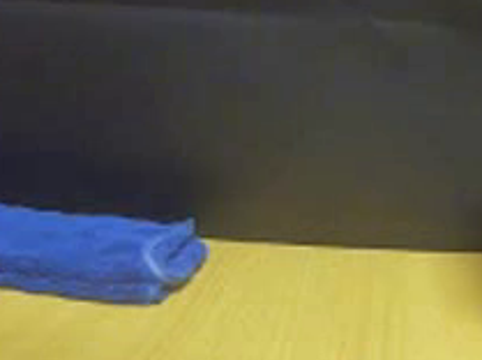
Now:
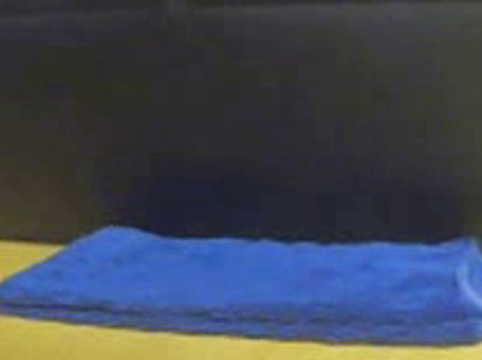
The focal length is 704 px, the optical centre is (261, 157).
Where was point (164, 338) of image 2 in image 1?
out of view
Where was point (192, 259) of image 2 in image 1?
out of view
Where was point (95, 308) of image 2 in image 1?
out of view
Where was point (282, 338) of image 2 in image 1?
out of view
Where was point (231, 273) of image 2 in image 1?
out of view
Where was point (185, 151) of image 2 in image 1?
out of view
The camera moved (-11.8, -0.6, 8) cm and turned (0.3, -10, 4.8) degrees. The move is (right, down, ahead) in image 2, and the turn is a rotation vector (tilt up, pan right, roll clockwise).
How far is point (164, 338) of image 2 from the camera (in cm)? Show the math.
Match in image 1: out of view, so can't triangulate
Depth ≈ 42.9 cm
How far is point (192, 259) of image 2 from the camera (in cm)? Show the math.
Match in image 1: out of view, so can't triangulate
Depth ≈ 51.8 cm
